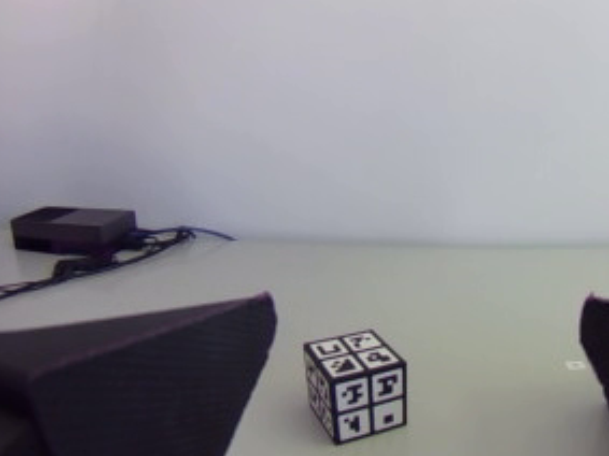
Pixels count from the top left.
<question>Say the depth of point (487, 351). Reply in plain English.</question>
<answer>44.8cm from the camera.</answer>
<question>Under 68cm from the camera, point (166, 119)? Return a boolean.</question>
<answer>False</answer>
<question>Compared with point (265, 310), is point (267, 13) closer to the camera? Return a boolean.</question>
<answer>False</answer>
<question>Give me the depth of point (39, 375). Reply in plain English.</question>
<answer>It's 5.1cm away.</answer>
<question>Which is at a greater distance from the camera, point (433, 41) or point (261, 171)? Reply in plain English.</question>
<answer>It's point (261, 171).</answer>
<question>How far from point (261, 171) is point (265, 310)? Reply in plain English.</question>
<answer>Best guess: 74.1cm.</answer>
